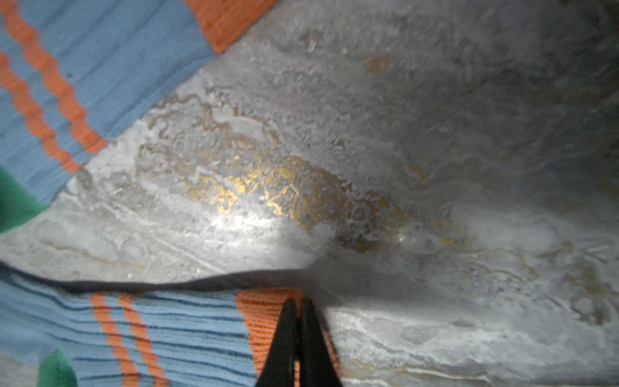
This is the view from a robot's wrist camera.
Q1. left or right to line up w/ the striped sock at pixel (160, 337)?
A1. I'm going with left.

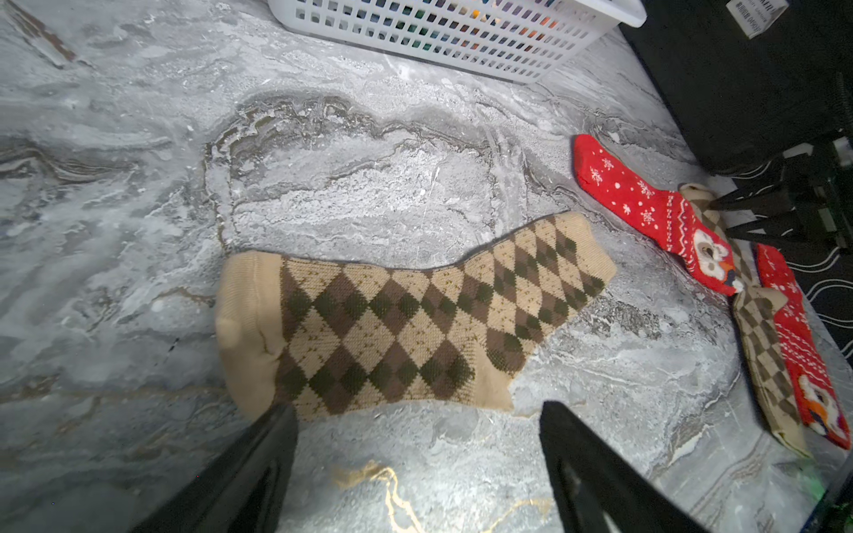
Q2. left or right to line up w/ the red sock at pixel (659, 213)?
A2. I'm going with right.

